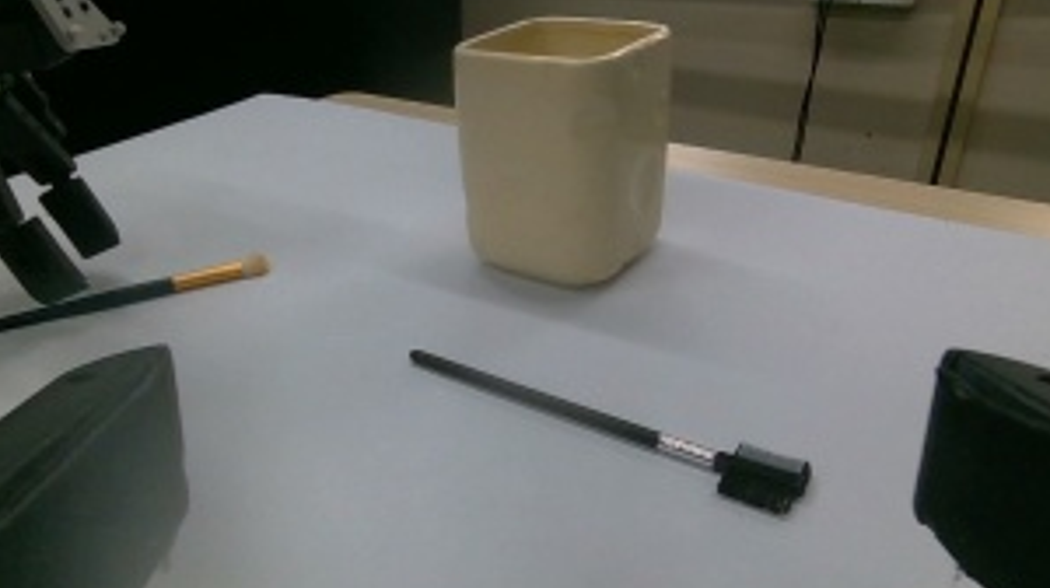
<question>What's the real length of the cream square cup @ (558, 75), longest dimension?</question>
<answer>About 137mm.</answer>
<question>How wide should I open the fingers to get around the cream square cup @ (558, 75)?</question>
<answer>About 96mm.</answer>
